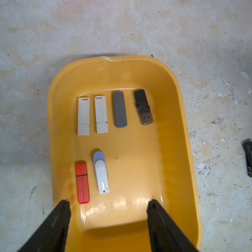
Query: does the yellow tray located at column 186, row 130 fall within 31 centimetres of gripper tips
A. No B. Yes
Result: B. Yes
